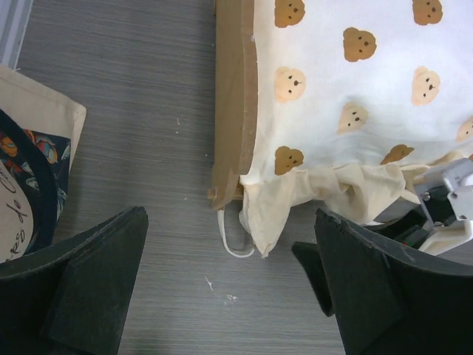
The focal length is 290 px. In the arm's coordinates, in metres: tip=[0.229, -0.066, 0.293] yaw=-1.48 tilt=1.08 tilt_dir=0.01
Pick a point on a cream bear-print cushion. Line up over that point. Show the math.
Cream bear-print cushion: at (365, 83)
Going straight down, the gripper lands at: (203, 229)
Error right in the image ~ 0.149 m
Error up in the image ~ 0.140 m
Image right, in the arm's axes = (cos(yaw), sin(yaw)) = (cos(-1.48), sin(-1.48)) = (0.091, -0.996)
Image up, in the arm's axes = (-sin(yaw), cos(yaw)) = (0.996, 0.091)
Move = error right * image right + error up * image up = 0.149 * (0.091, -0.996) + 0.140 * (0.996, 0.091) = (0.153, -0.136) m
New position = tip + move = (0.229, -0.066) + (0.153, -0.136) = (0.382, -0.202) m
Length of the move = sqrt(0.153**2 + (-0.136)**2) = 0.205 m
Lined up before moving (within 0.02 m)? 0.205 >= 0.02, so no
